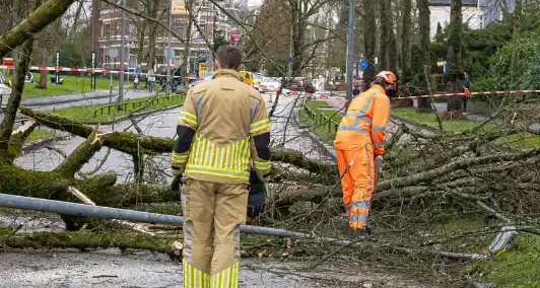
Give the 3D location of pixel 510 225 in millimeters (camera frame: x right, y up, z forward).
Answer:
(2089, -712, 9531)

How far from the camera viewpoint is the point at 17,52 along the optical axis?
11.3 meters

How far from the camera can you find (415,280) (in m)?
9.03

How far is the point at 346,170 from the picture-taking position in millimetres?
10675

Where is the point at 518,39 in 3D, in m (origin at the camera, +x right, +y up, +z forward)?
(8.56, 3.63, 37.82)

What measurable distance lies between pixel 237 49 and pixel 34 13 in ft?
11.3

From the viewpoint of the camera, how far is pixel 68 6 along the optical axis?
10.5 meters

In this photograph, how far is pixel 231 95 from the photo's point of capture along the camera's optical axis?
25.0 feet

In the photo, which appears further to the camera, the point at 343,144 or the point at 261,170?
the point at 343,144

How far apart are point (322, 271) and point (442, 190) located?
1.91 m

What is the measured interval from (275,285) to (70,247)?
2.26m

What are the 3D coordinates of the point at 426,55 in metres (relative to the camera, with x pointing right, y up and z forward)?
(5.91, 3.35, 41.59)

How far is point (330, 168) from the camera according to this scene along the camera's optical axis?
11476 mm

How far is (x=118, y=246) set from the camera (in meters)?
9.94

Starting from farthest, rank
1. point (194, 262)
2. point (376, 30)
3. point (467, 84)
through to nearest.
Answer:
point (376, 30) > point (467, 84) > point (194, 262)

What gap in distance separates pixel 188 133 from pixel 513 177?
4271 mm

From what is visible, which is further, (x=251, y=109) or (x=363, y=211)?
(x=363, y=211)

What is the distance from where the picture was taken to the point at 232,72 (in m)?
7.73

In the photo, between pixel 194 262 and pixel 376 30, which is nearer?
pixel 194 262

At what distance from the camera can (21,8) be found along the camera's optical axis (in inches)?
553

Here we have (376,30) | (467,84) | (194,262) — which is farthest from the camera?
(376,30)

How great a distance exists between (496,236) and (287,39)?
5.77 metres

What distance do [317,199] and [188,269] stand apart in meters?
3.69
